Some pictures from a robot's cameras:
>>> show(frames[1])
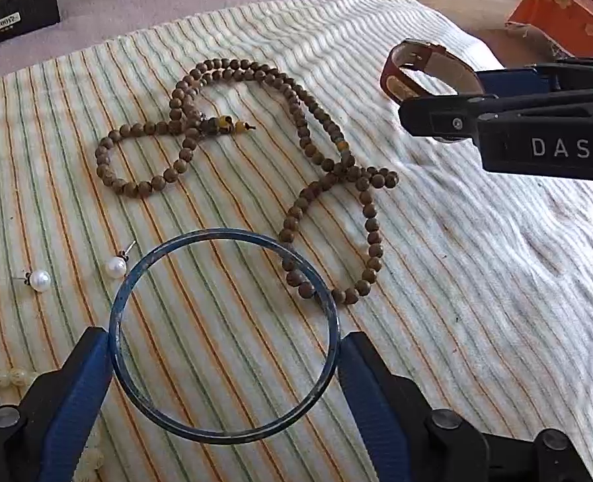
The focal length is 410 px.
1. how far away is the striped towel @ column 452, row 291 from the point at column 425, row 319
2cm
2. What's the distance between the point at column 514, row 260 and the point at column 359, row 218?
9cm
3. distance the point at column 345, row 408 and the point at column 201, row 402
5cm
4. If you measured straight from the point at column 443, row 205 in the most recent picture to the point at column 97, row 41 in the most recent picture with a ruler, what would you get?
26cm
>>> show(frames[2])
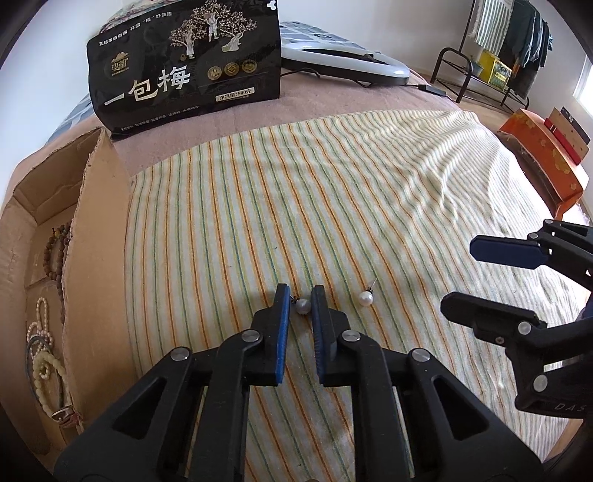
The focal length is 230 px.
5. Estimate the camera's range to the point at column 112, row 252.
11cm
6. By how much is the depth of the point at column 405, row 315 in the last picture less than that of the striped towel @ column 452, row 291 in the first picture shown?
6cm
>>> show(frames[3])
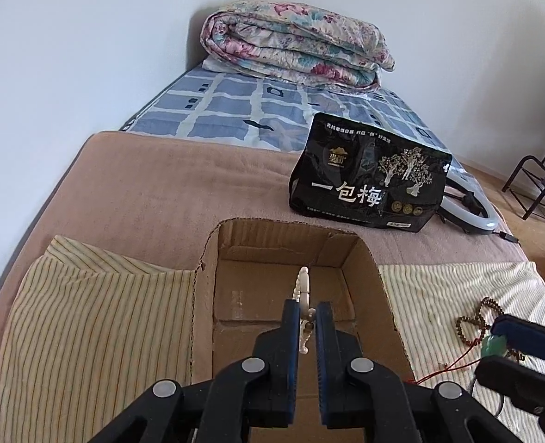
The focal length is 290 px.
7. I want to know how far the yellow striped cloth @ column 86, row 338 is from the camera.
22cm
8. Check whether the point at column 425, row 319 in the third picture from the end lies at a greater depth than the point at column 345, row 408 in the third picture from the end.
yes
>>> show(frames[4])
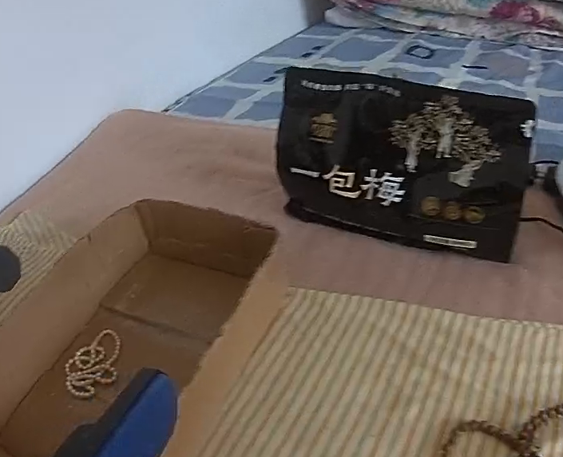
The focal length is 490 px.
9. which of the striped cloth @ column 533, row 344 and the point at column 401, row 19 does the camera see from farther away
the point at column 401, row 19
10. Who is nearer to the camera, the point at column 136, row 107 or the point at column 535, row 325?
the point at column 535, row 325
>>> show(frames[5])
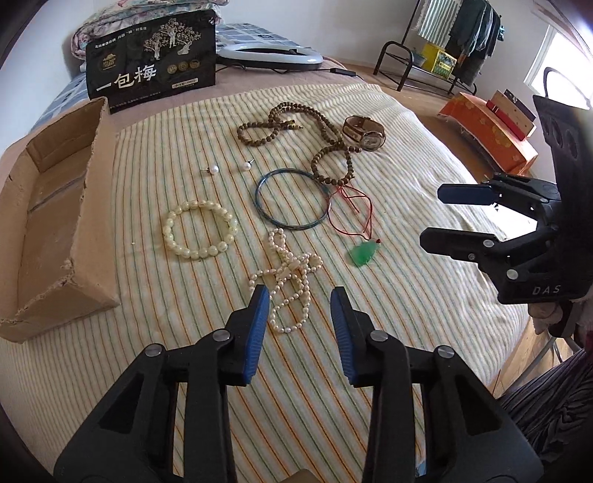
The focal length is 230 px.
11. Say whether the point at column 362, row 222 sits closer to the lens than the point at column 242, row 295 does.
no
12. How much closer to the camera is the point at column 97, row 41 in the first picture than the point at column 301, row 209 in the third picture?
18cm
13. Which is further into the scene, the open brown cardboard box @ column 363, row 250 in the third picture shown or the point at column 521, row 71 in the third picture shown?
the point at column 521, row 71 in the third picture shown
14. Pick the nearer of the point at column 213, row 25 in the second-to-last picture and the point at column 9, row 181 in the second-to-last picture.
the point at column 9, row 181 in the second-to-last picture
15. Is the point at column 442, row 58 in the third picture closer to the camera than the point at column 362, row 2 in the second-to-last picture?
no
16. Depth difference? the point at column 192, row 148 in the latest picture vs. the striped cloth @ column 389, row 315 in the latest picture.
6cm
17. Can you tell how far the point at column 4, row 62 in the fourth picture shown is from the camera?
56cm
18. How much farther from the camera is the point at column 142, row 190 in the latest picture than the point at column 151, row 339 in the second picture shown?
8cm
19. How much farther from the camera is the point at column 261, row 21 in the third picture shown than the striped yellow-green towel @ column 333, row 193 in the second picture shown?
67cm
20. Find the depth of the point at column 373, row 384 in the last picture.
6cm
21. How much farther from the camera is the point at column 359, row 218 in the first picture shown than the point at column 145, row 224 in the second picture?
5cm
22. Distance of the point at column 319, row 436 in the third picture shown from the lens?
20cm
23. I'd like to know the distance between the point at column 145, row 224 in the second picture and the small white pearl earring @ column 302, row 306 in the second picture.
13cm
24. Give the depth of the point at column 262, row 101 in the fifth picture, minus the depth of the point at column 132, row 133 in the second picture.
9cm
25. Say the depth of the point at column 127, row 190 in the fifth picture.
18cm
